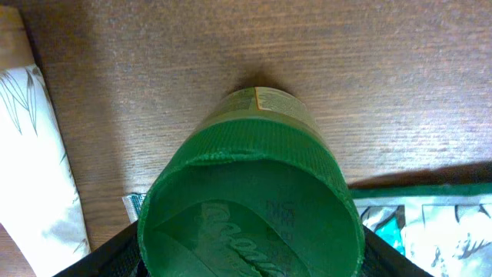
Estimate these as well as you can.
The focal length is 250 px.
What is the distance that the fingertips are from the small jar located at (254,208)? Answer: 19 millimeters.
